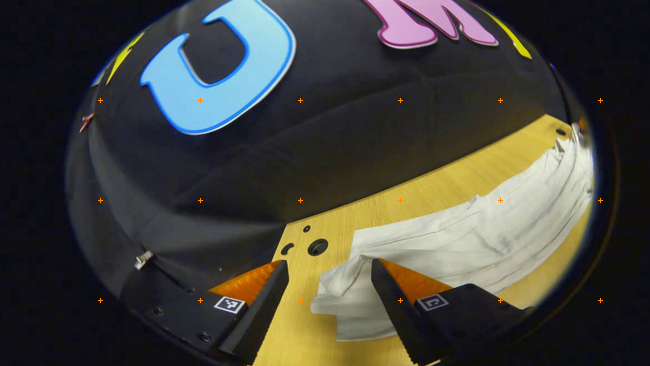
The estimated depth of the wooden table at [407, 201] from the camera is 36.5cm.
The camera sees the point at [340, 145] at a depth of 31.4cm.
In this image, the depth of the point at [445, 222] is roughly 25.0cm.
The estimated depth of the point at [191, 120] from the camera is 23.9cm.
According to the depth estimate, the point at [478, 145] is 31.0cm from the camera.
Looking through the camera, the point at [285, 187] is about 39.1cm away.
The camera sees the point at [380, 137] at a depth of 30.1cm.
